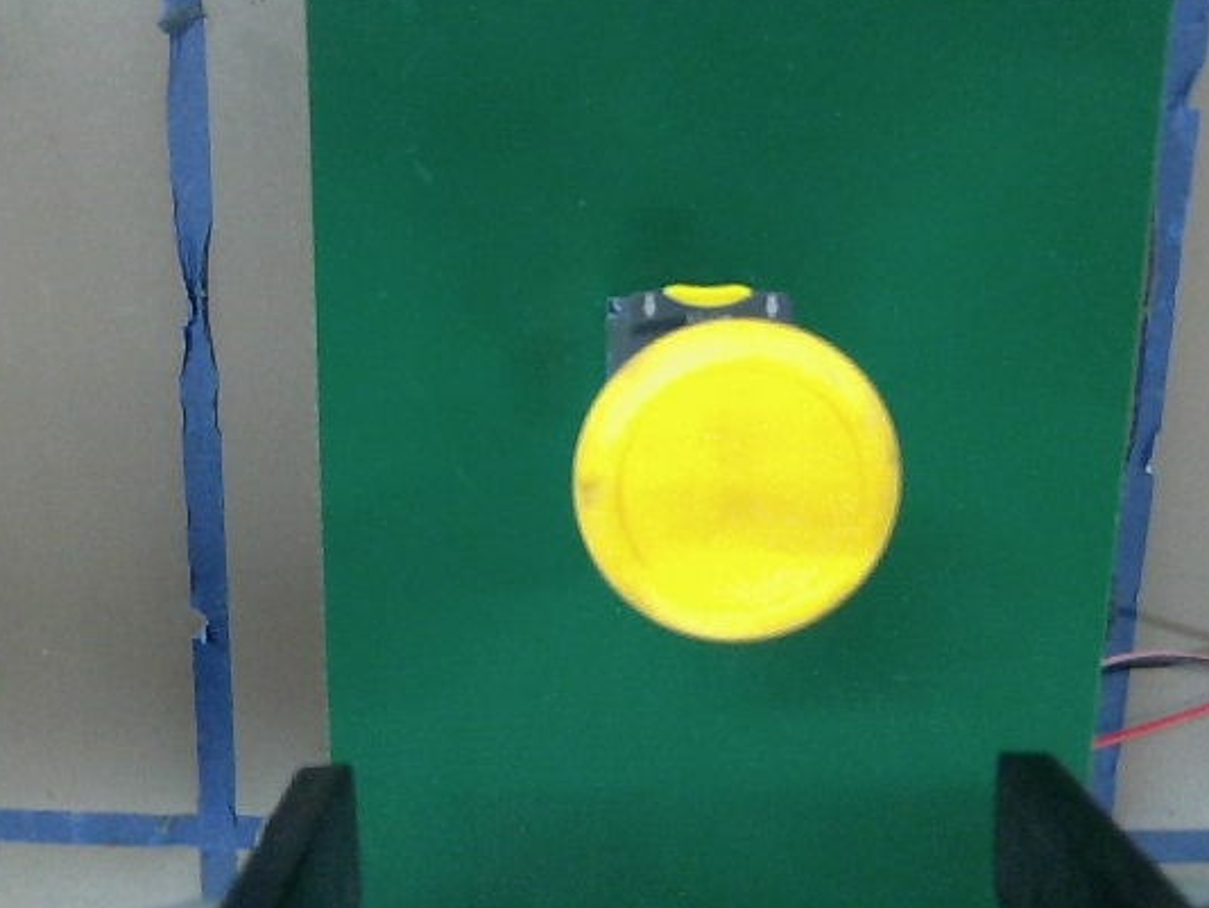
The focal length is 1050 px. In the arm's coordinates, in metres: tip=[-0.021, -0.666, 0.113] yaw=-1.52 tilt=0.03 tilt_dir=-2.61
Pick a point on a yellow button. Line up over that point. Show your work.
Yellow button: at (734, 481)
Going straight down, the gripper lands at: (649, 670)
Gap right in the picture ≈ 0.009 m
Gap up in the picture ≈ 0.049 m
Picture right, in the arm's axes = (cos(yaw), sin(yaw)) = (cos(-1.52), sin(-1.52)) = (0.051, -0.999)
Picture up, in the arm's axes = (-sin(yaw), cos(yaw)) = (0.999, 0.051)
Move = gap right × picture right + gap up × picture up = 0.009 × (0.051, -0.999) + 0.049 × (0.999, 0.051) = (0.049, -0.006) m
New position = tip + move = (-0.021, -0.666) + (0.049, -0.006) = (0.028, -0.672) m
Length of the move = √(0.049² + (-0.006)²) = 0.049 m
Lined up already (within 0.02 m)? 0.049 ≥ 0.02, so no
